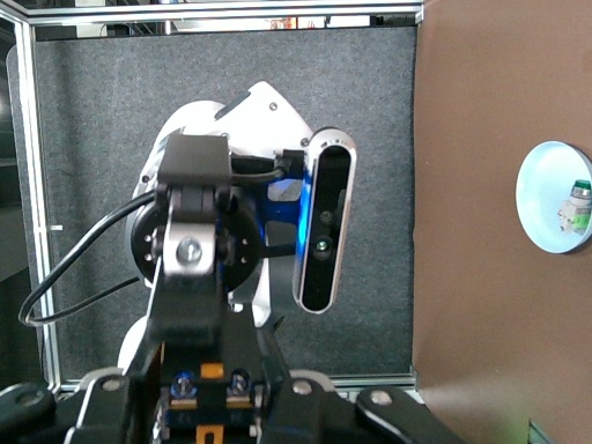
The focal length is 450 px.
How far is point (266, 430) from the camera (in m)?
0.094
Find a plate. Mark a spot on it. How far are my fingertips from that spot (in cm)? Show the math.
Where the fingertips would meet: pixel (213, 352), depth ≈ 16.4 cm
Plate: pixel (555, 164), depth ≈ 73.6 cm
Forward = object depth - fingertip depth = 73.6 - 16.4 = 57.2 cm
Right of the fingertips ≈ 52.9 cm
Down from the fingertips ≈ -10.1 cm
Total distance = √(forward² + right² + down²) = √(57.2² + 52.9² + (-10.1)²) = 78.6 cm
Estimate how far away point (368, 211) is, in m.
1.450
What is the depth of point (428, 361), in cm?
132.5
